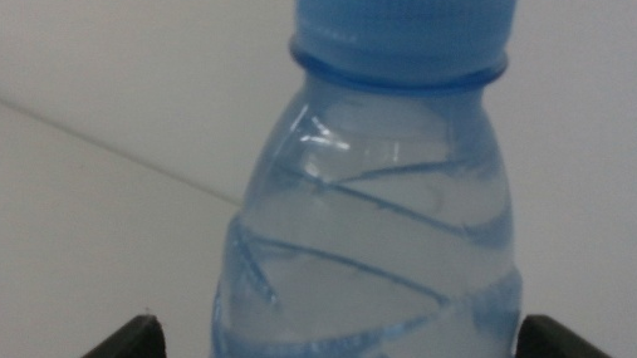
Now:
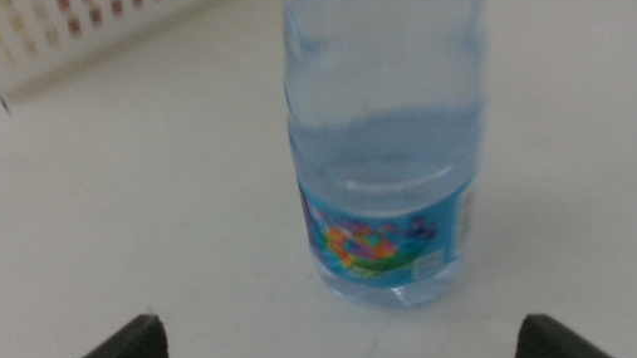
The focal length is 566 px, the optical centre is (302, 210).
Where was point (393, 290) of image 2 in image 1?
out of view
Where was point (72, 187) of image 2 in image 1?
out of view
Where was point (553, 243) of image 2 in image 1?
out of view
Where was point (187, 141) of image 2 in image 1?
out of view
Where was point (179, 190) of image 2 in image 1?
out of view
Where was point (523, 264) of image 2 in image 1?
out of view
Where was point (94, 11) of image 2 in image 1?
out of view
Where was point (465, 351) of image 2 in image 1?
out of view
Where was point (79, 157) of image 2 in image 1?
out of view
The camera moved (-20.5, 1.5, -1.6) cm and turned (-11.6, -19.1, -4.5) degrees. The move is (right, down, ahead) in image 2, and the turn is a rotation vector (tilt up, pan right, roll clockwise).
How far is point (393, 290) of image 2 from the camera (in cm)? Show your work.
Same point in image 1: out of view, so can't triangulate
Depth by eye ≈ 22.3 cm
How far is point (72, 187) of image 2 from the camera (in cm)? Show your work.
Same point in image 1: out of view, so can't triangulate
Depth by eye ≈ 31.6 cm
